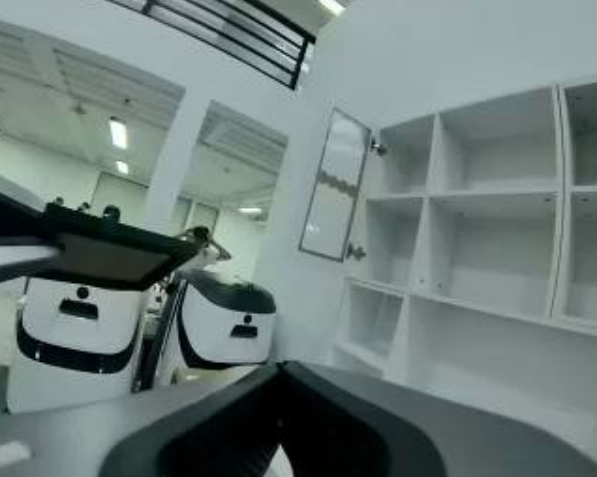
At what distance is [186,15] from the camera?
2.219 metres

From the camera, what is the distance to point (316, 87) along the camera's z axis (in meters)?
2.434

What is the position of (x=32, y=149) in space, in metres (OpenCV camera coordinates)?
(-4.817, -1.587, 3.828)

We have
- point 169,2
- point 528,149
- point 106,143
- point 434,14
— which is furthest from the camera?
point 106,143

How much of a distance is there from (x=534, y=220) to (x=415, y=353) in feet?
2.038

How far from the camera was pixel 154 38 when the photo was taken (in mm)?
1992

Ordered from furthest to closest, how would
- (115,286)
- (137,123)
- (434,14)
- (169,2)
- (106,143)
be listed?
(106,143)
(137,123)
(169,2)
(434,14)
(115,286)

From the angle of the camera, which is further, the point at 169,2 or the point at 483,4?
the point at 169,2

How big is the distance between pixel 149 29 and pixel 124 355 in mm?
2590

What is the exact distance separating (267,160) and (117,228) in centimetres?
358.7

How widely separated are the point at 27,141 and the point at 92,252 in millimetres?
6189

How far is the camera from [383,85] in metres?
1.645

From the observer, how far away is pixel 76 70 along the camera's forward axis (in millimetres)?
2397

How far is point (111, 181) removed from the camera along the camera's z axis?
4.454 meters

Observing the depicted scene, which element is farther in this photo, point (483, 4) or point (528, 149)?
point (483, 4)

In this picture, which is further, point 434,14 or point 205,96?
point 205,96

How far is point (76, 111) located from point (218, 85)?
2431mm

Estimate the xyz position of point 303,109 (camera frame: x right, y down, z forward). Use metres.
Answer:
(0.050, -1.203, 2.508)

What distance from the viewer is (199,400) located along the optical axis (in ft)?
0.248

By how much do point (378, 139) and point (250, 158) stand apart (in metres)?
2.758

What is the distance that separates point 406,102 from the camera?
4.784 feet

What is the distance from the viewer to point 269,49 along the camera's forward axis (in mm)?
2742

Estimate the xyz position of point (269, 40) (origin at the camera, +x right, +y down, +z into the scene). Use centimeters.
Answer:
(-30.1, -215.2, 268.4)
